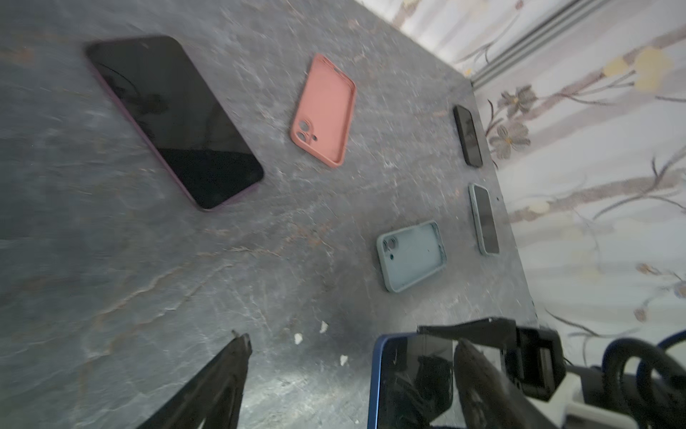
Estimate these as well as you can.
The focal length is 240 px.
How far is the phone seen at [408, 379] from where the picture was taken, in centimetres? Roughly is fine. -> 19 centimetres.
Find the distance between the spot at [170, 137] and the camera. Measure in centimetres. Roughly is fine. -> 20 centimetres.
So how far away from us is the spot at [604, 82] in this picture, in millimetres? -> 579 millimetres.
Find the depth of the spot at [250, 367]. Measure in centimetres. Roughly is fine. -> 21 centimetres.
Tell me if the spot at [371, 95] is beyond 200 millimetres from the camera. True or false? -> True.
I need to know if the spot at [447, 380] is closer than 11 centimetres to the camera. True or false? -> False.
